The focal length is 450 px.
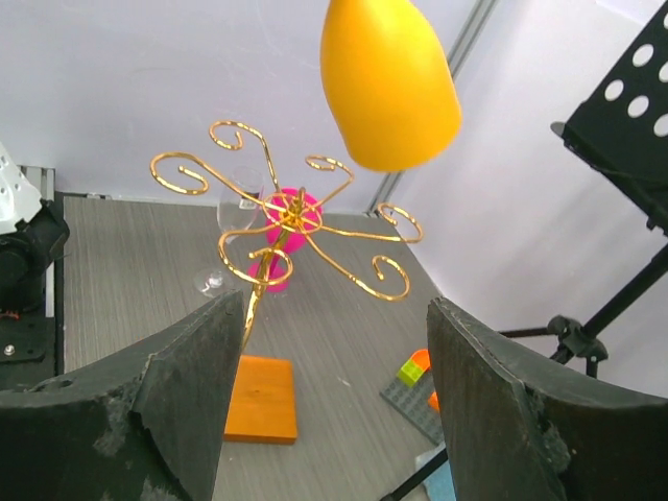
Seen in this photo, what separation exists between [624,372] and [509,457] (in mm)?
758

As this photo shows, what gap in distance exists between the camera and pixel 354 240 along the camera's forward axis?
101.6 centimetres

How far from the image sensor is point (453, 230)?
0.99 meters

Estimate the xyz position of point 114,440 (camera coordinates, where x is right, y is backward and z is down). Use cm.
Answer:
(-3.3, -6.7, 2.8)

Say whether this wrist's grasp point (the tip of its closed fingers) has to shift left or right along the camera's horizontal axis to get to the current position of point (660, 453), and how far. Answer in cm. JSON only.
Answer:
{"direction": "right", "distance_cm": 3.4}

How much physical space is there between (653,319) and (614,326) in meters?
0.06

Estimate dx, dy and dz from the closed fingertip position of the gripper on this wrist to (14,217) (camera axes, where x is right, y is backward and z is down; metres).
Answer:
(-0.338, -0.329, -0.052)

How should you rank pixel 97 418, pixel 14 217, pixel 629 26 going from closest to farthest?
pixel 97 418, pixel 14 217, pixel 629 26

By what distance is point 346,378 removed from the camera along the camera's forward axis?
710 millimetres

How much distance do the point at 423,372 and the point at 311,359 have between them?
0.19 metres

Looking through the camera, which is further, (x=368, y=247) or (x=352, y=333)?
(x=368, y=247)

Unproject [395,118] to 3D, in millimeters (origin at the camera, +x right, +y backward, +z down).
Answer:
(36, -263, -77)

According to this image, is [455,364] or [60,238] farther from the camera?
[60,238]

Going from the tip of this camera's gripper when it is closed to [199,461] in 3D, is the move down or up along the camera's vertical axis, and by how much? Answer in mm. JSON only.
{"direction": "down", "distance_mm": 33}

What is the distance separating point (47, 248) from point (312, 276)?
1.485 feet

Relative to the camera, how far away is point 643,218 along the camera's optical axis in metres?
0.68

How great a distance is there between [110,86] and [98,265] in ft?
1.00

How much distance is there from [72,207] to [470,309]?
30.52 inches

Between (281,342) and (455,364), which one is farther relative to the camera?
(281,342)

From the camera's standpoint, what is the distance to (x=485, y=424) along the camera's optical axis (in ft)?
0.29

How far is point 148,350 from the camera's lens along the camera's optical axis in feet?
0.31

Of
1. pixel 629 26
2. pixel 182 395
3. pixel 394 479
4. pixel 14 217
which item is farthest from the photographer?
pixel 629 26

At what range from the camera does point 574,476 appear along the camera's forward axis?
5.9 centimetres

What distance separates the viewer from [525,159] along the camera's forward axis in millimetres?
849

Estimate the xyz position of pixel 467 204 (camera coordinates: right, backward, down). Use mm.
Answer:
(286, -964, -100)

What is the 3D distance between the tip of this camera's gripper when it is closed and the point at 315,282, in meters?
0.71

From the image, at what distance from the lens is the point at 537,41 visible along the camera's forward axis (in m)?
0.83
